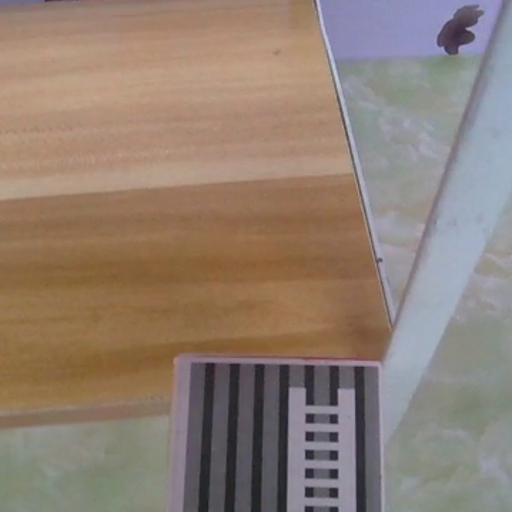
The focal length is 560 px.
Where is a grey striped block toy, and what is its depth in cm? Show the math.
Location: (278, 474)
Edge pixels: (170, 479), (381, 485)
Span in pixels = sqrt((381 - 170)^2 + (485 - 479)^2) = 211 px
Actual span ≈ 2.5 cm
Distance from the camera = focal length * actual span / span in pixels = 560 * 2.5 / 211 = 6.6 cm
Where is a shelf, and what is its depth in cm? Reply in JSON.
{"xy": [72, 210], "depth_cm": 18.4}
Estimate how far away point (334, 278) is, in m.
0.168
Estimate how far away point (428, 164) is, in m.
0.413
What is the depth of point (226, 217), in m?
0.181
